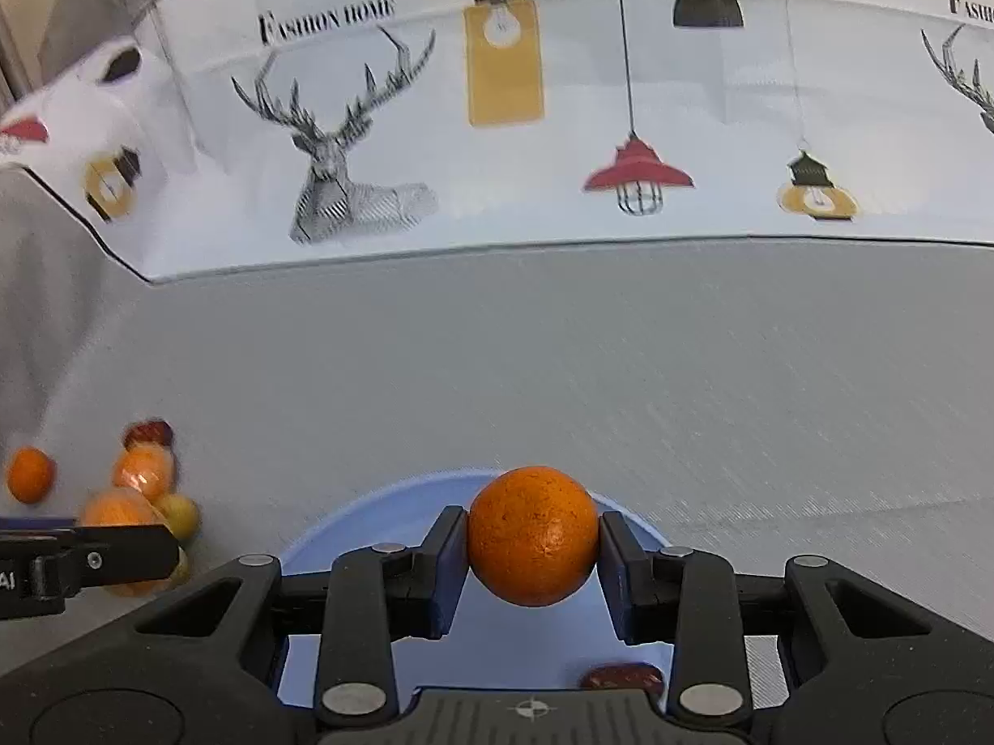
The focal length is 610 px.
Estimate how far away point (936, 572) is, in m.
0.221
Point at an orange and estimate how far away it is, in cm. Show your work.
Location: (532, 524)
Endpoints: (532, 466), (532, 606)
Size in pixels = 606 - 466 = 140 px
Actual size ≈ 3.4 cm
Distance from the camera = focal length · actual size / size in pixels = 610 · 3.4 / 140 = 14.8 cm
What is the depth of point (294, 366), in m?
0.357
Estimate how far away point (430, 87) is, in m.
0.455
